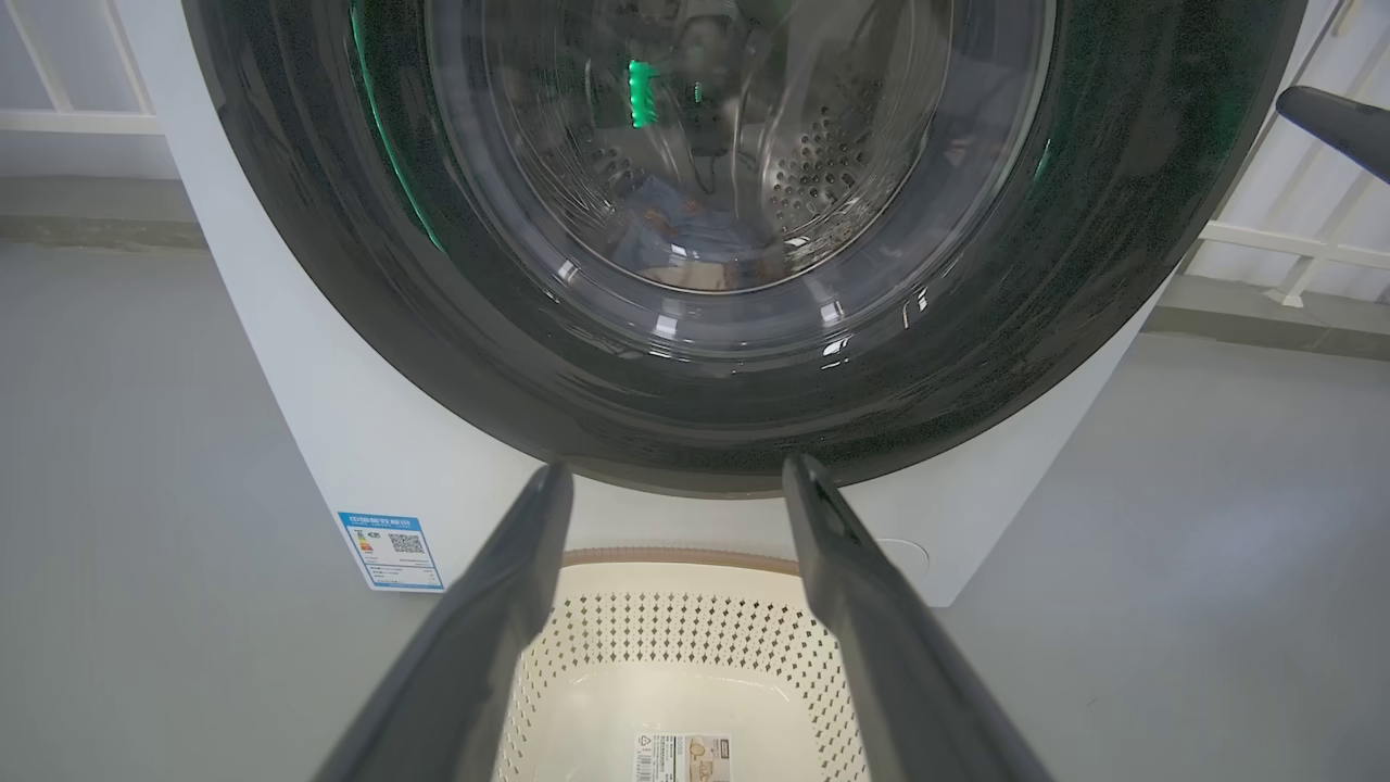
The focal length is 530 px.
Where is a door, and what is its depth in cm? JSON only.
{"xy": [977, 357], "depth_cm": 30.3}
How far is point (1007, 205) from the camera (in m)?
0.270
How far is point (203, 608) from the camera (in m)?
0.482
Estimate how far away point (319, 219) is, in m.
0.252
